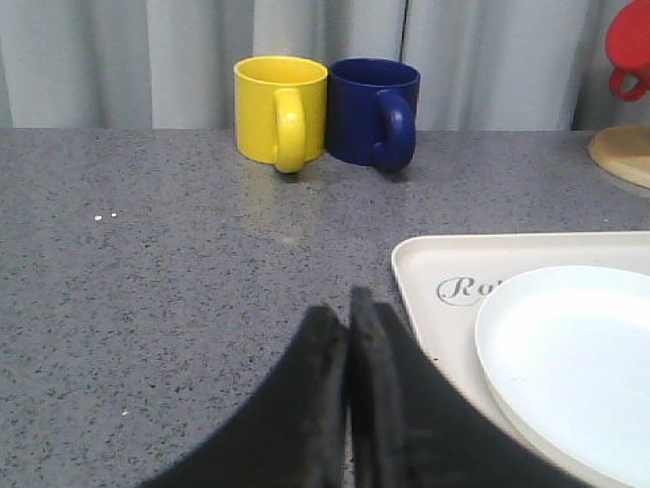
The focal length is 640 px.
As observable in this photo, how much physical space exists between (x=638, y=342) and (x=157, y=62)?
0.495m

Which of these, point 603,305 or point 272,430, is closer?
point 272,430

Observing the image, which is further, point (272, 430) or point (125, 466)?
point (125, 466)

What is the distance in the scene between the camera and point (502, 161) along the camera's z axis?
64.0 centimetres

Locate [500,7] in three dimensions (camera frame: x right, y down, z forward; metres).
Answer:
(0.180, -0.242, 0.645)

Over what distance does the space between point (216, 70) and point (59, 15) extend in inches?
6.02

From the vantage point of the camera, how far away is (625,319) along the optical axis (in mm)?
422

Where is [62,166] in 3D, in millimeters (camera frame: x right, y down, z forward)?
(-237, -70, 594)

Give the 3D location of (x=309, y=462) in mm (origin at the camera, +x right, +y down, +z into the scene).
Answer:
(-2, 23, 71)

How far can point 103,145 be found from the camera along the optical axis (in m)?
0.637

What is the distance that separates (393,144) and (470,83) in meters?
0.178

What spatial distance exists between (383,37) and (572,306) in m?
0.343

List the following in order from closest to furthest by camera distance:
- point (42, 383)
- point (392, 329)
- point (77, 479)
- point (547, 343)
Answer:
1. point (392, 329)
2. point (77, 479)
3. point (42, 383)
4. point (547, 343)

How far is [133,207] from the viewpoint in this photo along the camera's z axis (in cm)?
53.3

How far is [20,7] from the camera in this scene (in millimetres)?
601

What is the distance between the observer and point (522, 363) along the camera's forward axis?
0.387 metres

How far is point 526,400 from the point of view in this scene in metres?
0.362

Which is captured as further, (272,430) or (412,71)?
(412,71)

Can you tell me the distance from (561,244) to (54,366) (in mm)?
362

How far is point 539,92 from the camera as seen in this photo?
691 millimetres

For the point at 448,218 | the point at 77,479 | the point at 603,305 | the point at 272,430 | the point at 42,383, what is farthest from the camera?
the point at 448,218

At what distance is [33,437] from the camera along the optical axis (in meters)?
0.335

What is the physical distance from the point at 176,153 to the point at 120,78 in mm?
117
